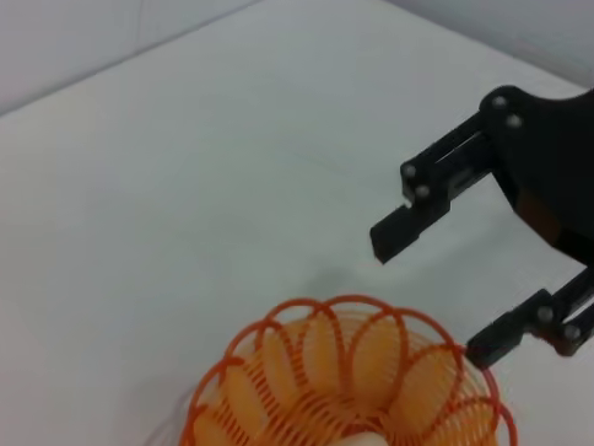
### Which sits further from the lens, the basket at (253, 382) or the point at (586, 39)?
point at (586, 39)

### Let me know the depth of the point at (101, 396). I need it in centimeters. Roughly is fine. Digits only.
34

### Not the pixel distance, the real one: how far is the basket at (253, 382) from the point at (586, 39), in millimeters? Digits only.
621

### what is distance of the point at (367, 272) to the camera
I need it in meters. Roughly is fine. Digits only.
0.47

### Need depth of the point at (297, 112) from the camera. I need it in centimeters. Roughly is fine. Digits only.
60

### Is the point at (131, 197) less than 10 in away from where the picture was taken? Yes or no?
No

